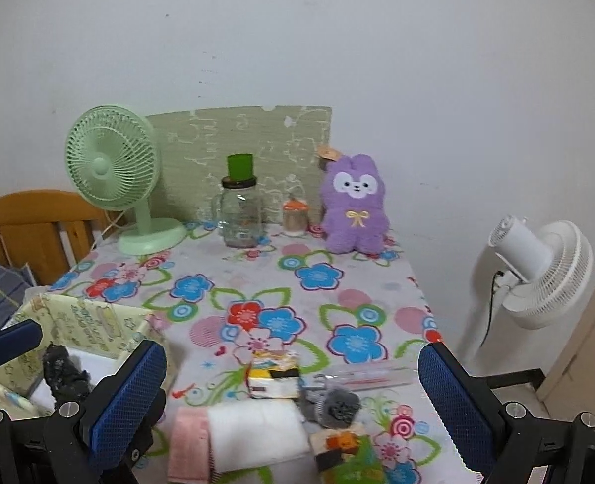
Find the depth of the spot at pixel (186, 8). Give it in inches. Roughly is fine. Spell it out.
Twenty-one inches

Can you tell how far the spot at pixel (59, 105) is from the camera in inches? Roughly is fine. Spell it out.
Twenty-five inches

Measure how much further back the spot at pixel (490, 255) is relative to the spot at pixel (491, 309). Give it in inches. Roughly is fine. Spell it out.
Four inches

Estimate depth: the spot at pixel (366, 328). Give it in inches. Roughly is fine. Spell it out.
Sixteen inches

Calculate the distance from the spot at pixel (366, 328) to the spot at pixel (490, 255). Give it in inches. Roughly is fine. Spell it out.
Twenty-three inches

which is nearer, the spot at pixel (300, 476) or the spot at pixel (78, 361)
The spot at pixel (300, 476)

